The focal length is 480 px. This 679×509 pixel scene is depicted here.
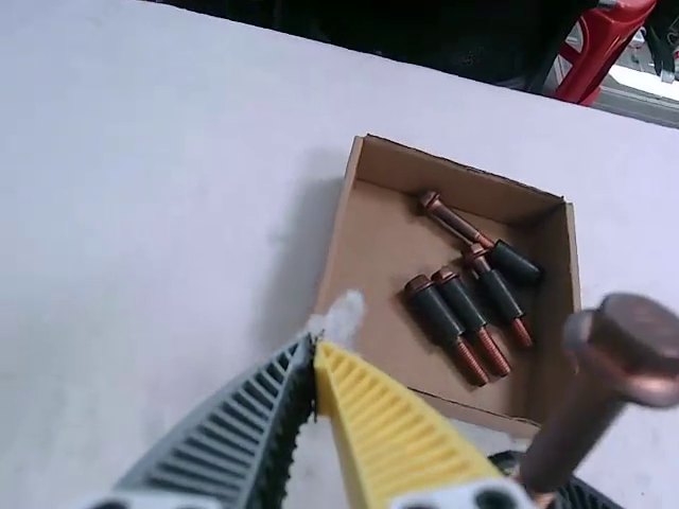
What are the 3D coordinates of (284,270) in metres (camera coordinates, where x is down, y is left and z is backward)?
(0.009, 0.035, -0.299)

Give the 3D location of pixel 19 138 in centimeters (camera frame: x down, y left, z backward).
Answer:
(-7.9, 21.5, -32.1)

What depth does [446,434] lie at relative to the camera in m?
0.093

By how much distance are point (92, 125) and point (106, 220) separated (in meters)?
0.080

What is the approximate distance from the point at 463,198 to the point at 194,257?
0.189 meters

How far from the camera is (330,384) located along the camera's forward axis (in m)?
0.114

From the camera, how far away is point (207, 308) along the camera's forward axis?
0.281 meters

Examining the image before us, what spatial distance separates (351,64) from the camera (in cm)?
39.9

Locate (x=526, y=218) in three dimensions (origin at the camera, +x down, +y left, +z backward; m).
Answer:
(-0.027, -0.134, -0.346)

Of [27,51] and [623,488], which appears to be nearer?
[623,488]

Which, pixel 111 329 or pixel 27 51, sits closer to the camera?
pixel 111 329

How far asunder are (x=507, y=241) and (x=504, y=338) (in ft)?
0.252

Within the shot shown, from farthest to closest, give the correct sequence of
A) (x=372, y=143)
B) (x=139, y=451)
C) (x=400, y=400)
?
(x=372, y=143) → (x=139, y=451) → (x=400, y=400)

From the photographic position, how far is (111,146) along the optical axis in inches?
12.88

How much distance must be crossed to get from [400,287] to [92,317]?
0.181 metres

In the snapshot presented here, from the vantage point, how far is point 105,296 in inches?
10.87

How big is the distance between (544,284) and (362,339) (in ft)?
0.424

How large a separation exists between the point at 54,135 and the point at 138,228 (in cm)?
9.7

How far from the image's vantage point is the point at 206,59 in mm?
378

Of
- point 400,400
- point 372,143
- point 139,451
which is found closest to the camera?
point 400,400

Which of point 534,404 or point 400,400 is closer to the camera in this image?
point 400,400

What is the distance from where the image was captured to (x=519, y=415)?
28.1 centimetres

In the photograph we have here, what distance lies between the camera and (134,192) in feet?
1.023
